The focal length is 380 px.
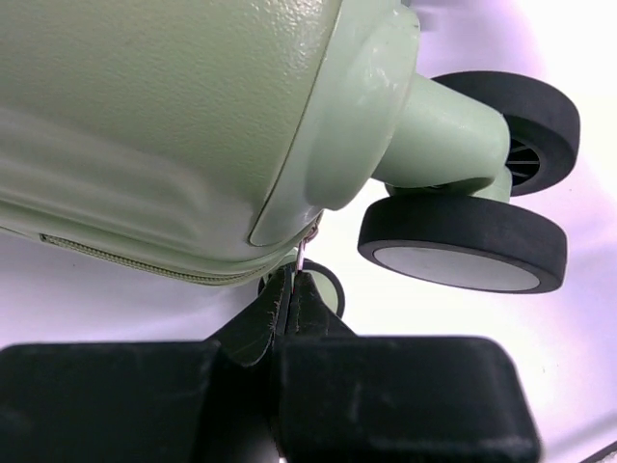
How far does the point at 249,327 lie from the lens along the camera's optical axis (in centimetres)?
8.8

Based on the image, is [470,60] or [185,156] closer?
[185,156]

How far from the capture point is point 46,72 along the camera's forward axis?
0.07m

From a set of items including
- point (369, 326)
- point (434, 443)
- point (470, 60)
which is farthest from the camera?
point (470, 60)

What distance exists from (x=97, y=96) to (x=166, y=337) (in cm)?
22.2

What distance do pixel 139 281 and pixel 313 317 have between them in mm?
207

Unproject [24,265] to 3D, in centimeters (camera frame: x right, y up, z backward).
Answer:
(-18.6, -2.2, -24.2)

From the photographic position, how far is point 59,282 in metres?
0.25

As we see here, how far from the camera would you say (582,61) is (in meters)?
0.43

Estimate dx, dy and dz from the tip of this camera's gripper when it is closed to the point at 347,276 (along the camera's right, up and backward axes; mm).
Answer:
(35, -17, -154)

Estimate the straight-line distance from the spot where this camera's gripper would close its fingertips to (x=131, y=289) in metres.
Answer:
0.16

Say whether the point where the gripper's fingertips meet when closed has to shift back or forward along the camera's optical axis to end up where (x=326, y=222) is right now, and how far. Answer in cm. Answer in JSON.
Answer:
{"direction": "forward", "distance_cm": 15.9}

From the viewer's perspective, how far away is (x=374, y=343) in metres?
0.03

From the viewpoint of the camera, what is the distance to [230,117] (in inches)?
2.83

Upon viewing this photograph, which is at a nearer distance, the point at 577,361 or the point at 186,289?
the point at 186,289

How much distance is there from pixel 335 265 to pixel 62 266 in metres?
0.19

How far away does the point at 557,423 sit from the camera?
32.6 cm

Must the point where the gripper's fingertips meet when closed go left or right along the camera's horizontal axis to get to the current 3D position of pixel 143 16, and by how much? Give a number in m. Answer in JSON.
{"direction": "left", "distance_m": 0.023}

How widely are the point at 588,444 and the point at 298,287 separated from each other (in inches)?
14.43

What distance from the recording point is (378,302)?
30.5 centimetres

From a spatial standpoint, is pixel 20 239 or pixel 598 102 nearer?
pixel 20 239

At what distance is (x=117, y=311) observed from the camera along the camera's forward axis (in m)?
0.25

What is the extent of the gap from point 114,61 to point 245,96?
0.02 m

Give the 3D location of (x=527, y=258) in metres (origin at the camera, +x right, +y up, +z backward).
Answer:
(0.057, -0.007, -0.098)

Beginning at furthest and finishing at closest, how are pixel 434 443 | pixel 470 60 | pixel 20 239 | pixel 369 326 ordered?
1. pixel 470 60
2. pixel 369 326
3. pixel 20 239
4. pixel 434 443

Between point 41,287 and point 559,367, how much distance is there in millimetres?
419

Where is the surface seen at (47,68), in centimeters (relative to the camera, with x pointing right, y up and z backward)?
(-4.7, 2.9, -6.6)
